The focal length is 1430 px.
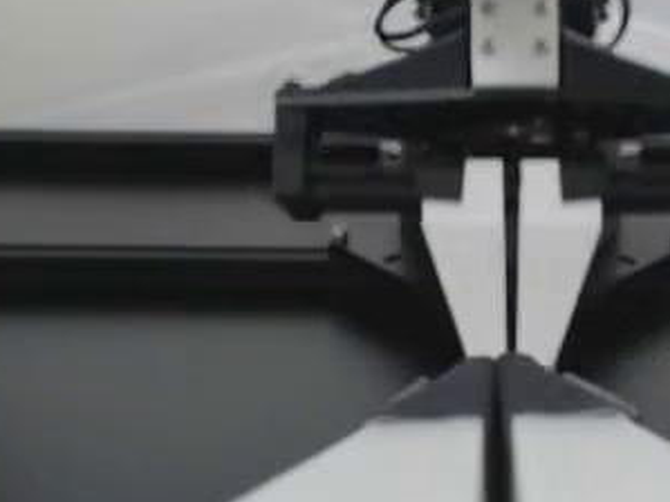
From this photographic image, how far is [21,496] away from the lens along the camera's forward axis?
2.049ft

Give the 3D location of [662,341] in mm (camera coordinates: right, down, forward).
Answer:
(163, 45, 702)

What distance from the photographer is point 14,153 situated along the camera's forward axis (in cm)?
96.2

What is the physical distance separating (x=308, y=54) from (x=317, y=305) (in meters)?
0.298

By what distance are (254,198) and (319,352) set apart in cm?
21.0

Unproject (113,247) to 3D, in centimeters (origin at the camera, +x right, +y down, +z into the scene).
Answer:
(-11.9, -0.1, 80.0)

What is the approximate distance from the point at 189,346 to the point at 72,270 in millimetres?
101

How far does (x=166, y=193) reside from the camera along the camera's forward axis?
91.1 cm

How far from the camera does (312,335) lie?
2.394ft

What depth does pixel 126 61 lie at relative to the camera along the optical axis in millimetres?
1012

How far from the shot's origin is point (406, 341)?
71.5cm

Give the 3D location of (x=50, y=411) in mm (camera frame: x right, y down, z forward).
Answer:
(-131, 75, 682)

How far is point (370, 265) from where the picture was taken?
2.529 ft

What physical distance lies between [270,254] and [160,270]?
0.059m

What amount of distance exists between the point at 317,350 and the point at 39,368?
0.441 ft

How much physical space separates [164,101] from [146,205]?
0.146 metres

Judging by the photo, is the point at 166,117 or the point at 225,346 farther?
the point at 166,117

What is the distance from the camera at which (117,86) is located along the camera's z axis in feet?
3.346

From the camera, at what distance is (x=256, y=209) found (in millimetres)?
885
